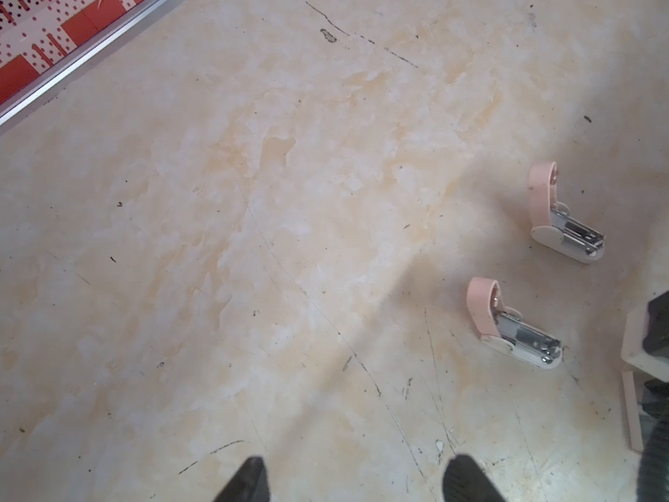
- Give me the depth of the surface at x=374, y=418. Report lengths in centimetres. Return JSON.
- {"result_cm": 26.9}
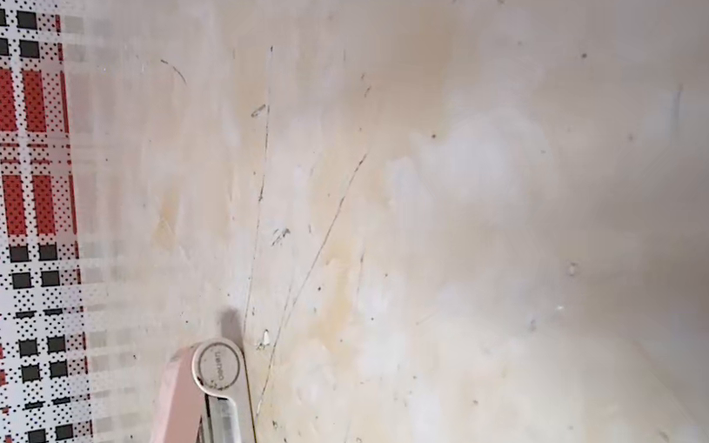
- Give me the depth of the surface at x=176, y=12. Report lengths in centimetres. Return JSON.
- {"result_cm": 32.9}
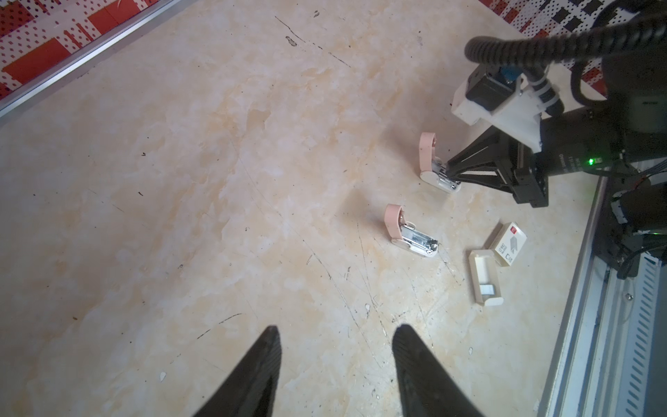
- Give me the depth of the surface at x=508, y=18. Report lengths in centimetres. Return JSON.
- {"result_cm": 54.9}
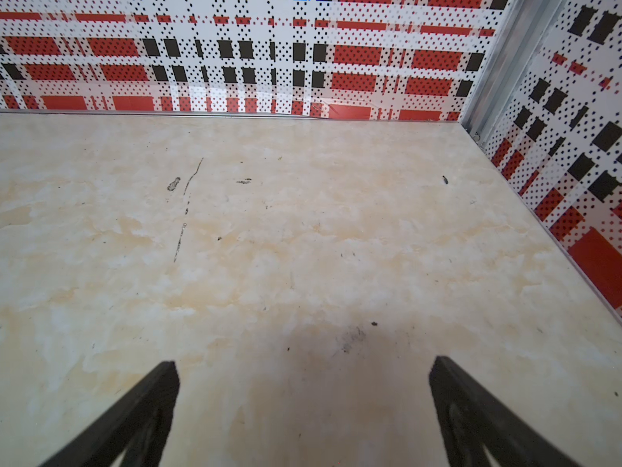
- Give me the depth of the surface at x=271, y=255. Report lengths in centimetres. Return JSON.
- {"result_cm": 22.6}
